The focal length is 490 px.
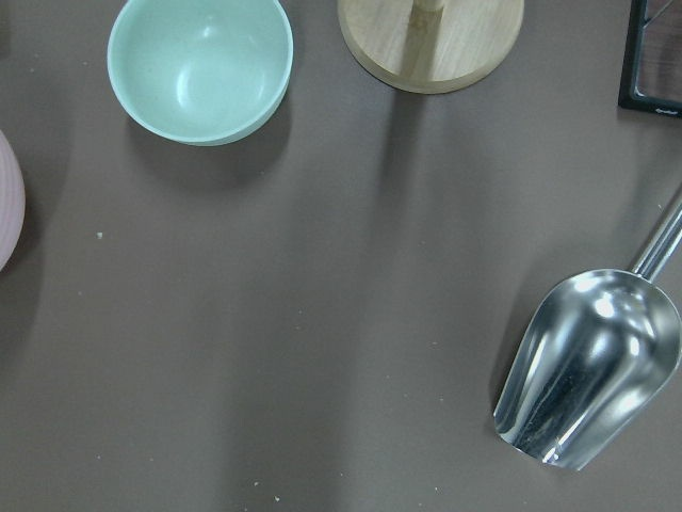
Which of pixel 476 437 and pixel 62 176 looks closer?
pixel 476 437

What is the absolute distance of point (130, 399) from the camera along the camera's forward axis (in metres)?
0.38

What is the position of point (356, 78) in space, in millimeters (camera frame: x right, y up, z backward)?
(12, 144, -403)

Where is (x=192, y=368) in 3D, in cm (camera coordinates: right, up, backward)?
(-11.6, -8.8, -38.0)

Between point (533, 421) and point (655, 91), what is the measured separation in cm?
26.9

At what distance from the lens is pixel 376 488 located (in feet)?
1.19

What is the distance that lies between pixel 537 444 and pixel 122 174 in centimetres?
38.1

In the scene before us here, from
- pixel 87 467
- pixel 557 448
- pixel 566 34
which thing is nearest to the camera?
pixel 557 448

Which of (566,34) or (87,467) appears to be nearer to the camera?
(87,467)

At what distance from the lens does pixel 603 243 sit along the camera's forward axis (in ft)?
1.24

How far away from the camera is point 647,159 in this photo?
0.38 meters

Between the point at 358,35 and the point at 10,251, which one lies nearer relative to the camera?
the point at 10,251

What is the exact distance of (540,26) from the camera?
0.40 metres

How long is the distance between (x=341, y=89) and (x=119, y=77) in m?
0.17

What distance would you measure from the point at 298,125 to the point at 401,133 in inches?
3.27

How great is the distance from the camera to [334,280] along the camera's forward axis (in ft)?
1.26

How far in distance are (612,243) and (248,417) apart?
0.31 meters

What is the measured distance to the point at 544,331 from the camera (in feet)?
1.13

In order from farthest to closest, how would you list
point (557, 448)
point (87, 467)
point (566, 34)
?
point (566, 34) → point (87, 467) → point (557, 448)

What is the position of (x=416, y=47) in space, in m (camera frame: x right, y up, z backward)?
(0.059, 0.165, -0.392)

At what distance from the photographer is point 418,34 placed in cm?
39.3

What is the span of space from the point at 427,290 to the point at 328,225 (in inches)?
3.64

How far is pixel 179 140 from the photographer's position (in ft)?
1.14
